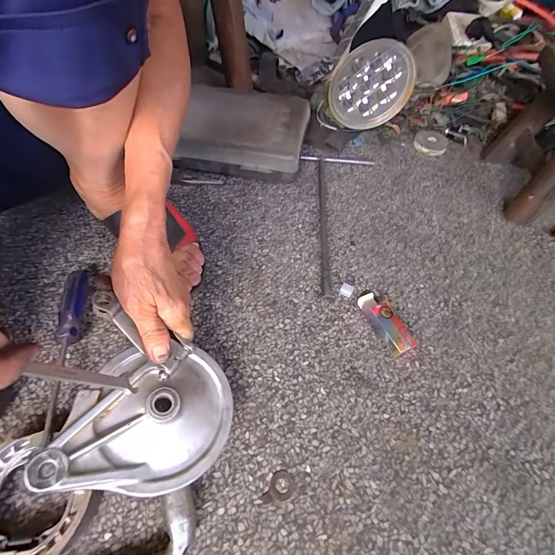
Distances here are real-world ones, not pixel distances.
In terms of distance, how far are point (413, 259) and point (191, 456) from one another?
38.6 cm

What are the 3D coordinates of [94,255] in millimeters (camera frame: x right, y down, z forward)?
(-253, -31, 445)

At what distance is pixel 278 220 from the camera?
1.650 ft

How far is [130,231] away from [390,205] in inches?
16.64

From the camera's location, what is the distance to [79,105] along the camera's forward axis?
0.202 metres

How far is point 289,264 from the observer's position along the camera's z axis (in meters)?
0.458

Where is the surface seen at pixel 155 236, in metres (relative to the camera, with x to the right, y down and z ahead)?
(-0.105, -0.035, 0.276)

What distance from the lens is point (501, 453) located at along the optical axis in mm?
343

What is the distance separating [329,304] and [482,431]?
217 millimetres

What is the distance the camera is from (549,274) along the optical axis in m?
0.488

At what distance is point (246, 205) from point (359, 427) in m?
0.353

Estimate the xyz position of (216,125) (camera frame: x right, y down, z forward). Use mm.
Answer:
(-110, -274, 579)

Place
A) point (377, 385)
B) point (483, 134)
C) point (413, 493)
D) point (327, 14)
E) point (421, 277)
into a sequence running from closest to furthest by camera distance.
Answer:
point (413, 493) → point (377, 385) → point (421, 277) → point (483, 134) → point (327, 14)

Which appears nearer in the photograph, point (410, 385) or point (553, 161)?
point (410, 385)

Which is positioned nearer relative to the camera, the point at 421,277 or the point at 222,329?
the point at 222,329

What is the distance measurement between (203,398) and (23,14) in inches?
11.77

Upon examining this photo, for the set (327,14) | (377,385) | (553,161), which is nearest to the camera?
(377,385)

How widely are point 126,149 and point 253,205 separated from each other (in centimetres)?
23.4

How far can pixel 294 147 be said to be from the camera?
0.505 m

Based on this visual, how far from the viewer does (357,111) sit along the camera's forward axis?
25.16 inches

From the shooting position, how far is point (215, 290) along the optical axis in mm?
423

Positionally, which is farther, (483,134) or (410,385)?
(483,134)

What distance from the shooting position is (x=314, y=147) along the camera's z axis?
24.19 inches
